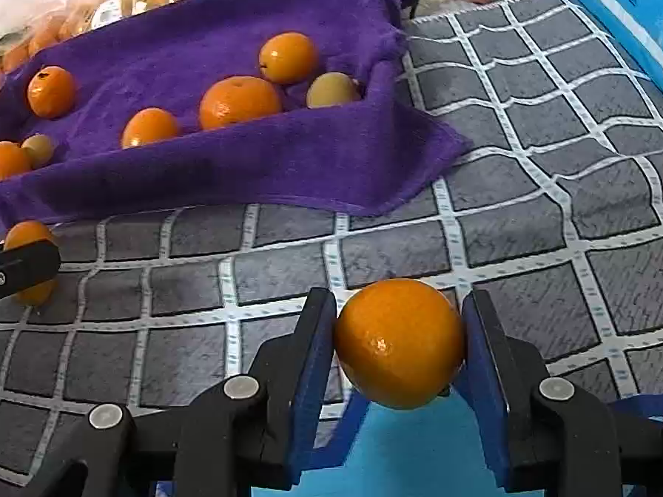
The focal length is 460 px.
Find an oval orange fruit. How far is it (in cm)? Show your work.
Location: (288, 58)
Endpoints: (259, 68), (316, 49)
Size in pixels = √((316 − 259)² + (68 − 49)²) = 60 px
True size ≈ 3.5 cm
Depth = focal length × true size ÷ size in pixels = 460 × 3.5 ÷ 60 = 26.8 cm
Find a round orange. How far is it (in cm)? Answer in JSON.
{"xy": [399, 336], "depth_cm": 10.3}
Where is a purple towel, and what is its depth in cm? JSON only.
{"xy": [367, 155], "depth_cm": 18.6}
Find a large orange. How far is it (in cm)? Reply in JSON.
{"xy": [26, 232], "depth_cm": 16.2}
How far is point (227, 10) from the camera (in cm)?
33.5
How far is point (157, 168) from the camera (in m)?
0.19
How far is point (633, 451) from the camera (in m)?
0.06
